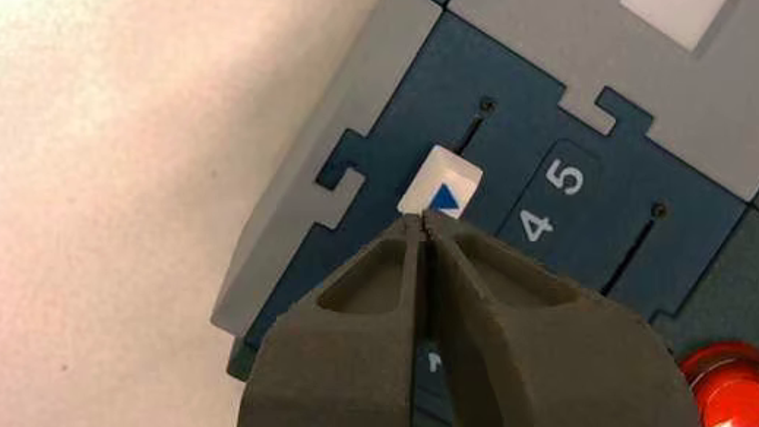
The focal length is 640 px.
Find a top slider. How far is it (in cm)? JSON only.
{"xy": [442, 184], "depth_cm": 15.3}
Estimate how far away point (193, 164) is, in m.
0.240
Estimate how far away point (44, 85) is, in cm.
23.0
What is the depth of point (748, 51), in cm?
16.3
